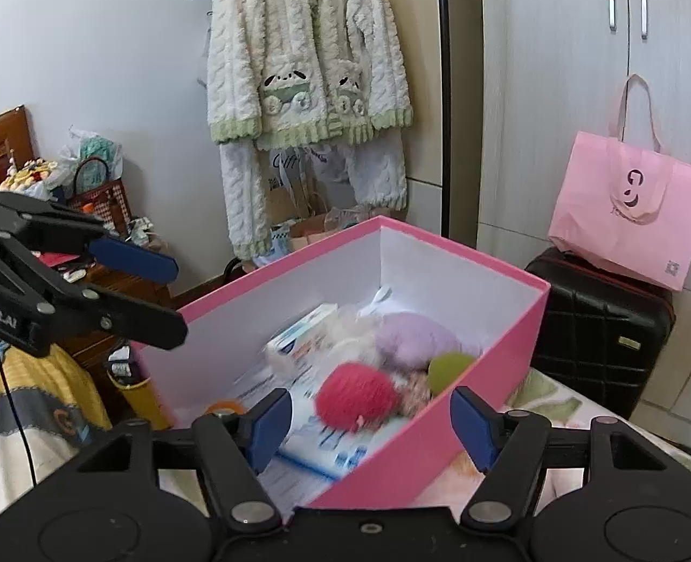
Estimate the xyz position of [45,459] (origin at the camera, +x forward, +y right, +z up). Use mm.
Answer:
(560, -593, -331)

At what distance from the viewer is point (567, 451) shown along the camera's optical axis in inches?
3.09

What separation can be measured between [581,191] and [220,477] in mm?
847

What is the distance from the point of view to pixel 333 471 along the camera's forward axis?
26.6cm

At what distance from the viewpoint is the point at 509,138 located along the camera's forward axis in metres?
0.872

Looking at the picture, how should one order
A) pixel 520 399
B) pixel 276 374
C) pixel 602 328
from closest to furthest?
pixel 520 399
pixel 276 374
pixel 602 328

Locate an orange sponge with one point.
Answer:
(224, 408)

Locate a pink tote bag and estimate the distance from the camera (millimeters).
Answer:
[634,215], 633 millimeters

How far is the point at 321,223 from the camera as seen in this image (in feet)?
4.293

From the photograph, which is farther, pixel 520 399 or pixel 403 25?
pixel 403 25

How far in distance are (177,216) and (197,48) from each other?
648 mm

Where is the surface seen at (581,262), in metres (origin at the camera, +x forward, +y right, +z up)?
(0.769, 0.514, 0.046)

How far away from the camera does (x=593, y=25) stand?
23.62 inches

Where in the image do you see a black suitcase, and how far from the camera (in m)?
(596, 323), 0.677 m

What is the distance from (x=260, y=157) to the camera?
3.320ft

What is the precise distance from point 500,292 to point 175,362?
290 mm

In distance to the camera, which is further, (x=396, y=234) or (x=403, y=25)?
(x=403, y=25)

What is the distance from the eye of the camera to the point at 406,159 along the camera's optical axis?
123.9 cm

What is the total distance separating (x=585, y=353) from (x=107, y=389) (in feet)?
4.274

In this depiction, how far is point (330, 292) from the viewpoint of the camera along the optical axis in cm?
42.1
